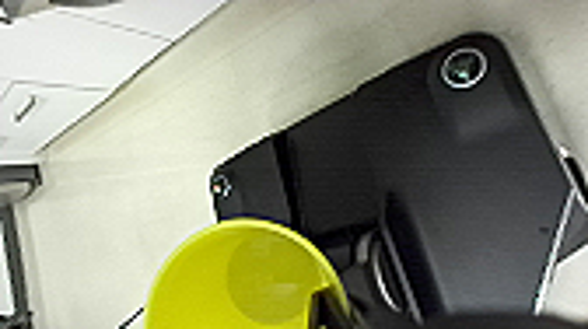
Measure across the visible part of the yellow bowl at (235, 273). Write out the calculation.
Actual size ≈ 8.5 cm
Endpoints: (159, 273), (334, 273)
Size in the image = 334 - 159 = 175 px
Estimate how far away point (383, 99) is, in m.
0.512
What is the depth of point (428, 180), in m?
0.470
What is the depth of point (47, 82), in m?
1.225
